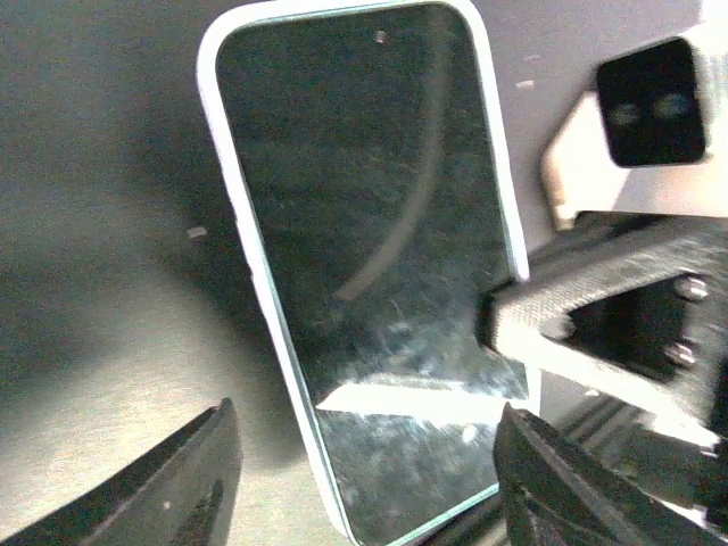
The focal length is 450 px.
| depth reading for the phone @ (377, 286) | 117 mm |
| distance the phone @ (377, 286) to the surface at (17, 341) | 86 mm |
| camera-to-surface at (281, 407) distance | 155 mm |
